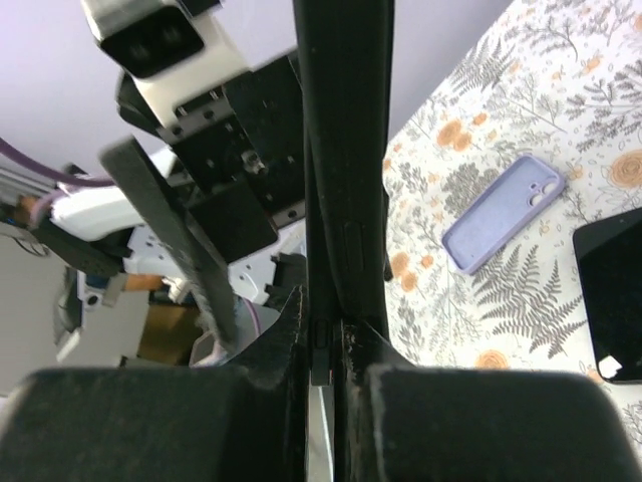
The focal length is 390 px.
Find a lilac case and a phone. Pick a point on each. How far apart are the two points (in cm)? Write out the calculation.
Lilac case: pixel (516, 196), depth: about 46.1 cm
Phone: pixel (607, 245), depth: about 35.3 cm
Gap across the image: about 6.6 cm
Depth gap = 46.1 - 35.3 = 10.8 cm
Distance = sqrt(gap across the image^2 + depth gap^2) = sqrt(6.6^2 + 10.8^2) = 12.7 cm
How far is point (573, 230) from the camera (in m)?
0.393
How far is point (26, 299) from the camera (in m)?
1.916
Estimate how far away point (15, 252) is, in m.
1.949
